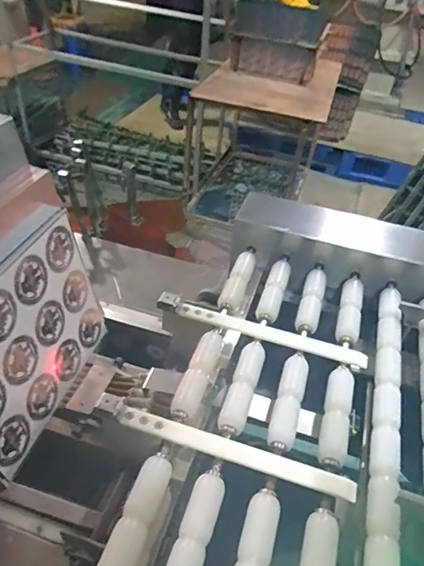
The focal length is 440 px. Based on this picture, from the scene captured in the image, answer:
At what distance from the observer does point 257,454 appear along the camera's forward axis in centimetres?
64.2

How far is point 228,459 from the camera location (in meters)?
0.639

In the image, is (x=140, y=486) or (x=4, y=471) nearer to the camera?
(x=140, y=486)

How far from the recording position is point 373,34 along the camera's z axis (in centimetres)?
230.9

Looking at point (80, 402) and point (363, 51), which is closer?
point (80, 402)

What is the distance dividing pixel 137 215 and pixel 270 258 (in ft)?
2.066

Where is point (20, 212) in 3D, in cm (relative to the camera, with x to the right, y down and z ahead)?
(-34.5, -12.3, 81.1)

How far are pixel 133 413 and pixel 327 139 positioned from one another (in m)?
2.501

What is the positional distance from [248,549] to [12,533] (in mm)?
423

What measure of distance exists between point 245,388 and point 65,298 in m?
0.412

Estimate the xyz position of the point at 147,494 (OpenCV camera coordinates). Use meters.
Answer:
(-0.090, 0.294, 0.590)

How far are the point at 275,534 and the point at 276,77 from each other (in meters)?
2.085

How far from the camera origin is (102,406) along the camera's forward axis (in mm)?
662

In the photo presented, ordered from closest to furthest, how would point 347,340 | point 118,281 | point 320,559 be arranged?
point 320,559, point 347,340, point 118,281

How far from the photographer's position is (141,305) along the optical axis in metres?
1.167

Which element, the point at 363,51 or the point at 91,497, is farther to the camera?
the point at 363,51

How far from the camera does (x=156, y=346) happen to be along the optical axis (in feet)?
3.522

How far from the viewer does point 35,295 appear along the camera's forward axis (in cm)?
79.7

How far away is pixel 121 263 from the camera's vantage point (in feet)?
4.047

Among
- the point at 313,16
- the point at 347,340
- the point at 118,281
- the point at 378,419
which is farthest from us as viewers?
the point at 313,16

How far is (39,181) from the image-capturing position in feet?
2.852

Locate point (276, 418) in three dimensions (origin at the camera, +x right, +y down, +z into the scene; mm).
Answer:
(104, 220, 694)

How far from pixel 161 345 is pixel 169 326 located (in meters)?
0.205
